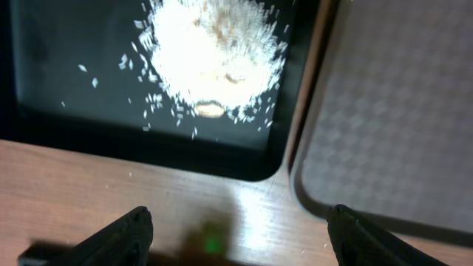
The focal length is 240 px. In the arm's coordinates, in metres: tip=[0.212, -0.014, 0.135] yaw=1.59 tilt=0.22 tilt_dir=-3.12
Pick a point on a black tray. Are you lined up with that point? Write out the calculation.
Black tray: at (71, 33)
Spot straight below the gripper: (237, 133)
Gap right in the picture ≈ -0.152 m
Gap up in the picture ≈ 0.092 m
Picture right, in the arm's axes = (cos(yaw), sin(yaw)) = (cos(1.59), sin(1.59)) = (-0.019, 1.000)
Picture up, in the arm's axes = (-sin(yaw), cos(yaw)) = (-1.000, -0.019)
Move = gap right × picture right + gap up × picture up = -0.152 × (-0.019, 1.000) + 0.092 × (-1.000, -0.019) = (-0.089, -0.154) m
Target = tip + move = (0.212, -0.014) + (-0.089, -0.154) = (0.123, -0.168) m
Length of the move = √((-0.089)² + (-0.154)²) = 0.178 m
Lined up (within 0.02 m)? 0.178 ≥ 0.02, so no
